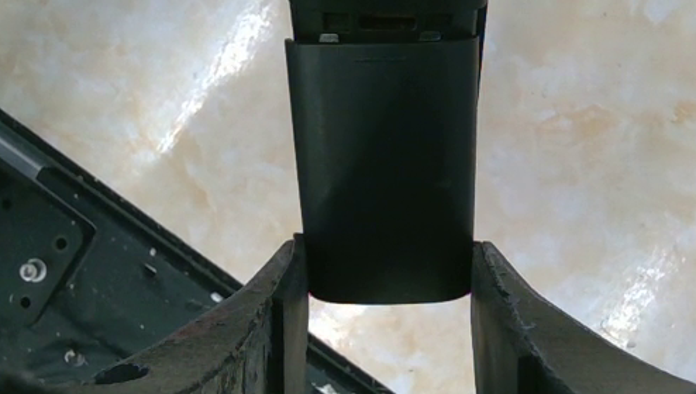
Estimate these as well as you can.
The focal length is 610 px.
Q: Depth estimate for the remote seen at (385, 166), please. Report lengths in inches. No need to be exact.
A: The remote seen at (385, 166) sits about 5 inches away.
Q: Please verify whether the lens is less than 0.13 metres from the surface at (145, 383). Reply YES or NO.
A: YES.
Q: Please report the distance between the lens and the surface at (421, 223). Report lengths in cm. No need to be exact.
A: I'd estimate 13 centimetres.
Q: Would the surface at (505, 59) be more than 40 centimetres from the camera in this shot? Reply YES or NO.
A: NO.
